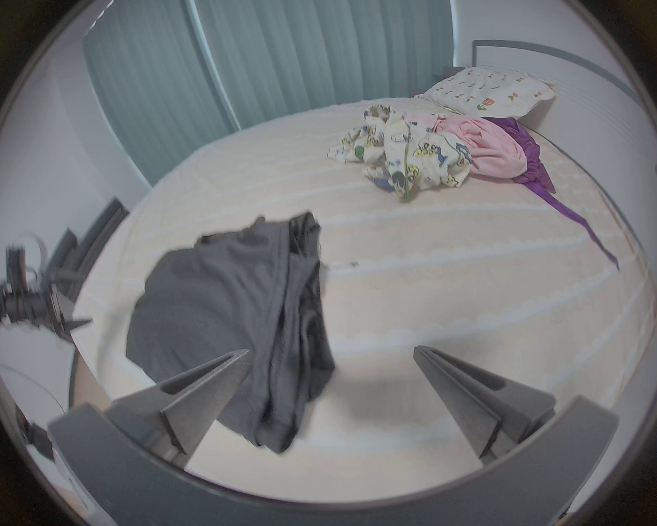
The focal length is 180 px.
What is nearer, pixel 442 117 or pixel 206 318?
pixel 206 318

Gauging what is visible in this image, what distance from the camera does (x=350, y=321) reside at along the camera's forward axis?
15.7cm

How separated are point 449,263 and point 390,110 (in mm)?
299

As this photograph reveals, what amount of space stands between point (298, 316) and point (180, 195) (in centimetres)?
64.1

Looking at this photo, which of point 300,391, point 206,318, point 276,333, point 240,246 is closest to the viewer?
point 300,391

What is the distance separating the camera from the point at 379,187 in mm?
260

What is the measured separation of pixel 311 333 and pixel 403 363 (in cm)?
8.2

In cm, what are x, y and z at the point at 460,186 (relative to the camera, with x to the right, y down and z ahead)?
(21.6, -12.5, 23.4)

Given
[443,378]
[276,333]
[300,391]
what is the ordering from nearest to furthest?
[443,378]
[300,391]
[276,333]

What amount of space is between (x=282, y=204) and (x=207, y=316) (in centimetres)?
20.1

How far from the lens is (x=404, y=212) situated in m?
0.22

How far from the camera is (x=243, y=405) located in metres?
0.12

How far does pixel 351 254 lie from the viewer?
199 millimetres

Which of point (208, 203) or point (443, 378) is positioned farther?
point (208, 203)

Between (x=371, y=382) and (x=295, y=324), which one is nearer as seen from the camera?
(x=371, y=382)

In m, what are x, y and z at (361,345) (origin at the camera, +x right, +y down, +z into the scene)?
(0.029, 0.070, 0.143)

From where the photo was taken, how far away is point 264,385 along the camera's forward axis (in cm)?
12.1

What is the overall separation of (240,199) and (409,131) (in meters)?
0.35

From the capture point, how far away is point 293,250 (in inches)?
7.91

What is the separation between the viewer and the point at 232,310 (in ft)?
0.55

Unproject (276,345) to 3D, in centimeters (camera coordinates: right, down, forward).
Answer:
(-4.4, 7.0, 14.1)

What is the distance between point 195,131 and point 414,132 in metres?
1.93

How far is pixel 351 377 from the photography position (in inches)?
5.06
